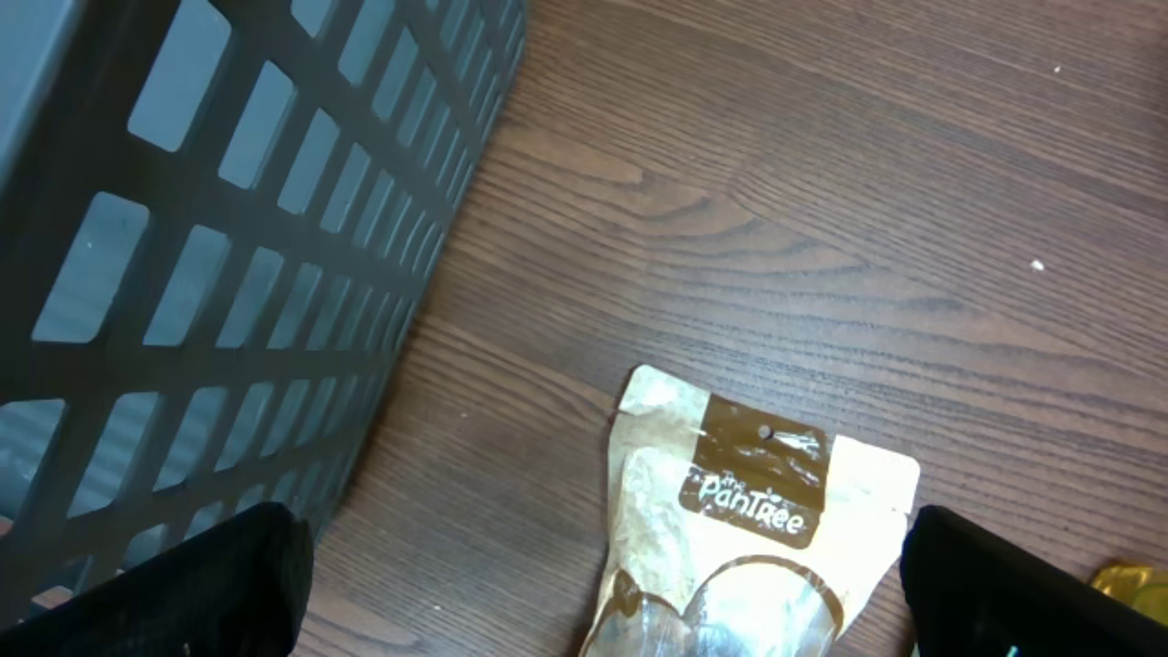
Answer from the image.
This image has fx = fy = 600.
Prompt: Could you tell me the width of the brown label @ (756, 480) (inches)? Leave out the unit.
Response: 2.7

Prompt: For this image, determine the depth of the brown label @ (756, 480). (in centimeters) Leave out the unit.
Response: 30.2

